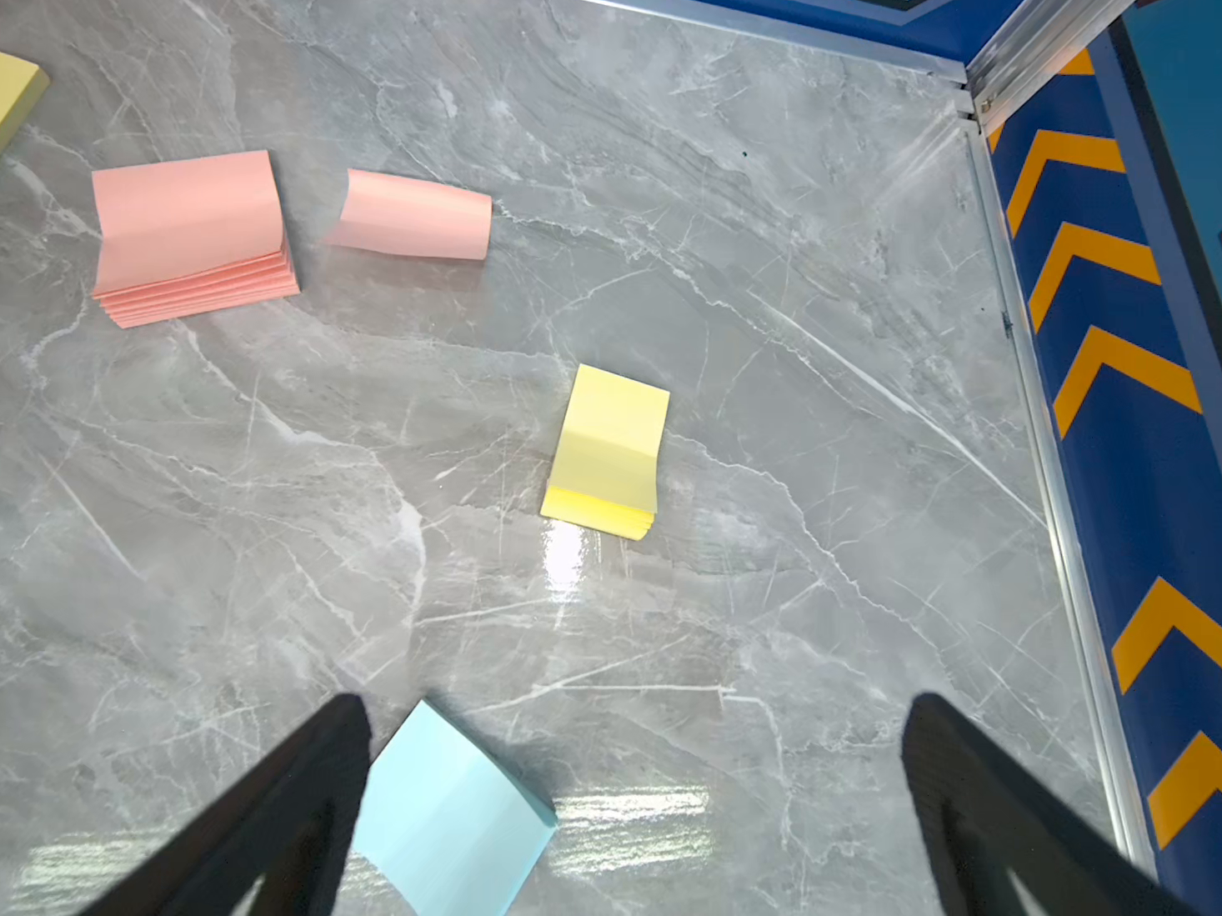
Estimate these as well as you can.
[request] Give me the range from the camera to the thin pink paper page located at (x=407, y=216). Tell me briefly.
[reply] Looks like 301 mm.
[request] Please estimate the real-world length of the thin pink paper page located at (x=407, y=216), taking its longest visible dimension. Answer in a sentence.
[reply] I'd put the thin pink paper page located at (x=407, y=216) at 76 mm.
